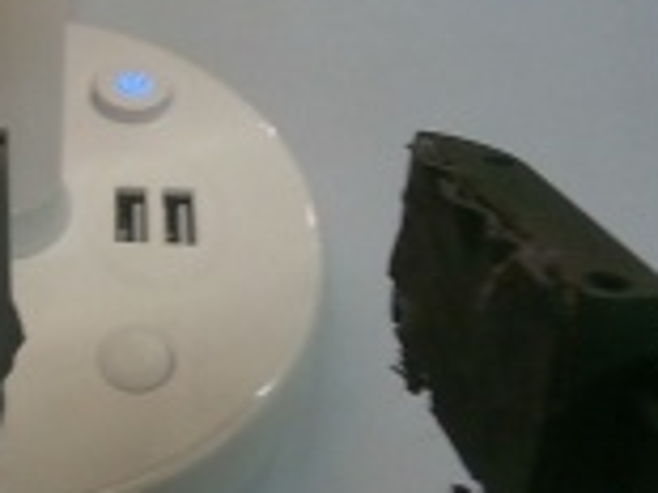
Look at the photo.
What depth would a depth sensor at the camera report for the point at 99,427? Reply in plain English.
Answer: It's about 13.7 cm away.
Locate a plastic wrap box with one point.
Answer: I don't see any plastic wrap box in this image.
